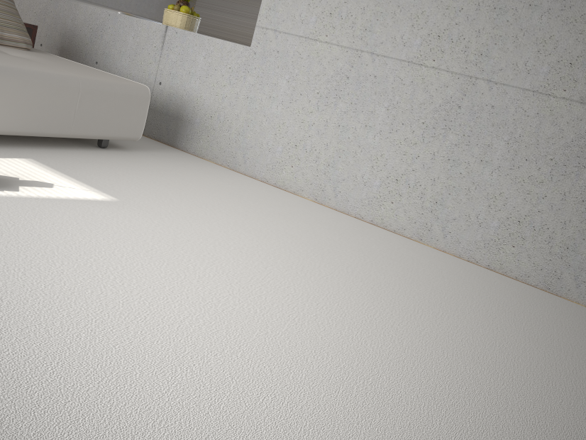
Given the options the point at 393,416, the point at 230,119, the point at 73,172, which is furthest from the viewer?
the point at 230,119

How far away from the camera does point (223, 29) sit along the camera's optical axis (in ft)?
33.3

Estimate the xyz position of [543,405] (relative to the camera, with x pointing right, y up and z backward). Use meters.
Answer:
(0.91, -0.67, -2.35)

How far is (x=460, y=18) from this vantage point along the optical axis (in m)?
4.13

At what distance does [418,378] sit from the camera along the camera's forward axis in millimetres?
2294

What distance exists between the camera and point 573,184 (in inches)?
152

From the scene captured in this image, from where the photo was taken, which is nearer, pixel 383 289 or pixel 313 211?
pixel 383 289

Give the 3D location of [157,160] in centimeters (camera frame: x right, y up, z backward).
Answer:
(-104, 46, -479)

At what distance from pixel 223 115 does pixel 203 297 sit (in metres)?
2.97

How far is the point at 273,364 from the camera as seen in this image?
6.93ft

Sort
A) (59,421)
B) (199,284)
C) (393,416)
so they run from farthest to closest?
(199,284), (393,416), (59,421)

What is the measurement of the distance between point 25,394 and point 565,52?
11.6 ft

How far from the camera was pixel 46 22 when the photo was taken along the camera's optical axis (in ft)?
20.6

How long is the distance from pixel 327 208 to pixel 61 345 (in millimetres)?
3014

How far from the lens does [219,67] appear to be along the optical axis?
5.19 m

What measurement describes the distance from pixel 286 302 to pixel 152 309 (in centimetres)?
62

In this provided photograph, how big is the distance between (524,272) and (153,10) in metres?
7.66

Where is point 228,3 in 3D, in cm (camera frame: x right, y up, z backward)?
(-107, 355, -1006)

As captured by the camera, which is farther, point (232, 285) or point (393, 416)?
point (232, 285)

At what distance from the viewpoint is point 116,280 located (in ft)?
7.96

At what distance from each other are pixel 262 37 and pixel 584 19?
7.81 feet

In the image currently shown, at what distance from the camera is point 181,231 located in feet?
10.6

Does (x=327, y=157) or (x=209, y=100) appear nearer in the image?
(x=327, y=157)
